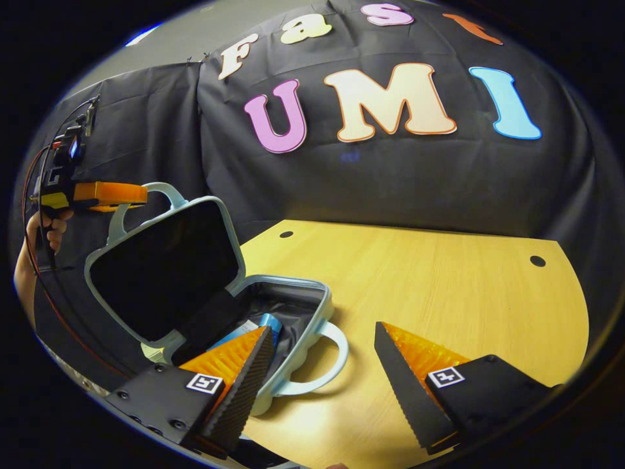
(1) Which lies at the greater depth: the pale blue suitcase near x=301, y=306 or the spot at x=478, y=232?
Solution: the spot at x=478, y=232
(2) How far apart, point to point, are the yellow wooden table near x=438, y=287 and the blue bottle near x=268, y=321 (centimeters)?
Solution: 37.9 centimeters
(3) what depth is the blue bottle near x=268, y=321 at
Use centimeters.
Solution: 38.0 centimeters
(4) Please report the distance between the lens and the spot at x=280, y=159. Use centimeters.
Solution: 76.6 centimeters
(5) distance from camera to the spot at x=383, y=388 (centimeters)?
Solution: 22.5 centimeters
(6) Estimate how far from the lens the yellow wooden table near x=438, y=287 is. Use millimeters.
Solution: 400 millimeters
